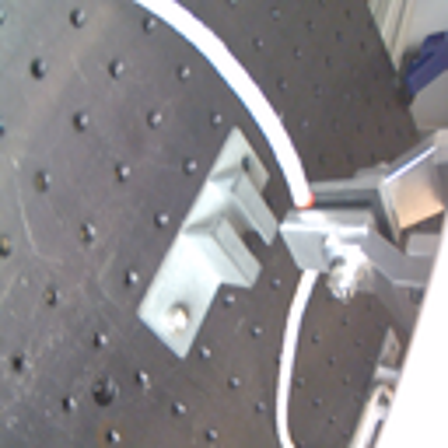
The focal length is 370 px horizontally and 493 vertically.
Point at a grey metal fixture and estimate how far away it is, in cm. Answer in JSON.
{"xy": [208, 246], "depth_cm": 16.0}
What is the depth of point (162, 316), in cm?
16.2
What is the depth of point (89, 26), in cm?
14.3
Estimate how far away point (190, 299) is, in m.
0.171
